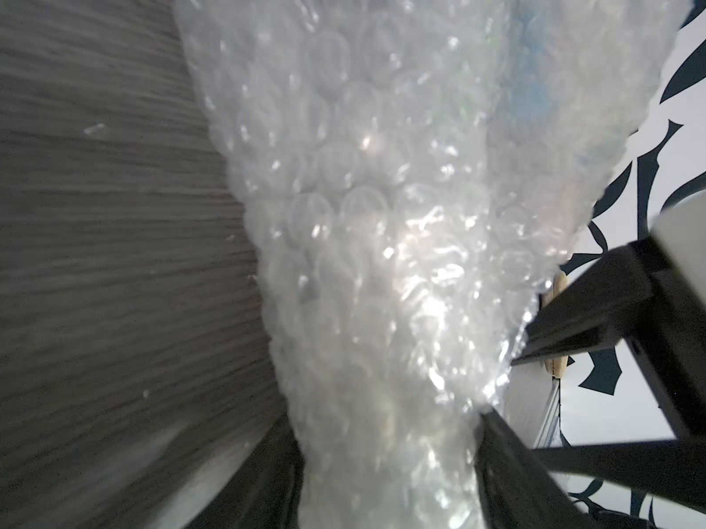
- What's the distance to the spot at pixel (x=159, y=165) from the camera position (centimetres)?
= 8.0
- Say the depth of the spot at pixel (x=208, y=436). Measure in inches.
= 3.7
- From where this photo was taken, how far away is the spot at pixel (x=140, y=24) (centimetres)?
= 7.5
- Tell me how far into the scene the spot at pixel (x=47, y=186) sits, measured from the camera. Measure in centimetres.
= 6.7
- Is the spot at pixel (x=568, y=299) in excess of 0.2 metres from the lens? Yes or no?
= no
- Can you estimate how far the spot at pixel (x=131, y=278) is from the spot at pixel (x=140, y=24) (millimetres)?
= 58
